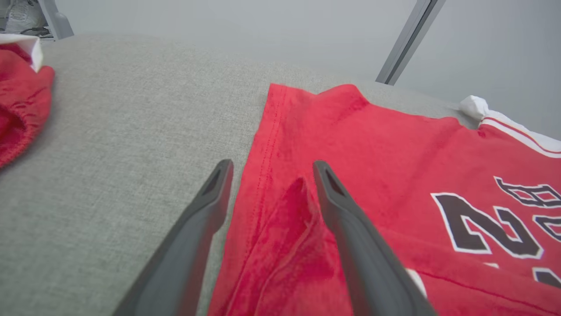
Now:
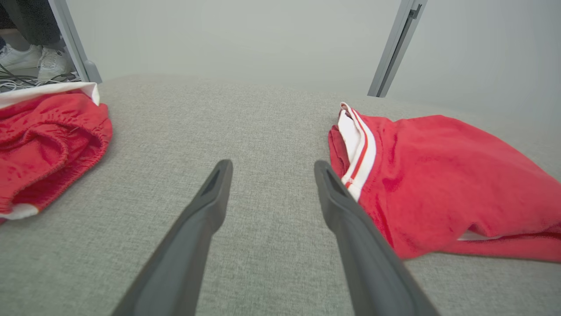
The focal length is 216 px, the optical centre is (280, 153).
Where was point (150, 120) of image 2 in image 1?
[108, 94]
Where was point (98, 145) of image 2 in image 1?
[23, 129]
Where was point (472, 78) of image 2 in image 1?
[488, 75]
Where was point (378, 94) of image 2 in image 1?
[387, 80]
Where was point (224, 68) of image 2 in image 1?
[217, 34]
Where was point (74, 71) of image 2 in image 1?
[47, 25]
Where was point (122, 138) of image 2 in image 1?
[64, 118]
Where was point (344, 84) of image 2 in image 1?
[352, 67]
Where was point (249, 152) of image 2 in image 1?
[240, 151]
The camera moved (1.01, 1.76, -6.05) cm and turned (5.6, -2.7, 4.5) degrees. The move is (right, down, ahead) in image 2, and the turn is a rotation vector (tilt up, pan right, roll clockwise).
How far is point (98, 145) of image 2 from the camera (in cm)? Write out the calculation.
In image 1: (23, 129)
Lens distortion: too large to triangulate
Depth ≈ 20.0 cm
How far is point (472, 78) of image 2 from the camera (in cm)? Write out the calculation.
In image 1: (488, 75)
Lens distortion: too large to triangulate
Depth ≈ 61.8 cm
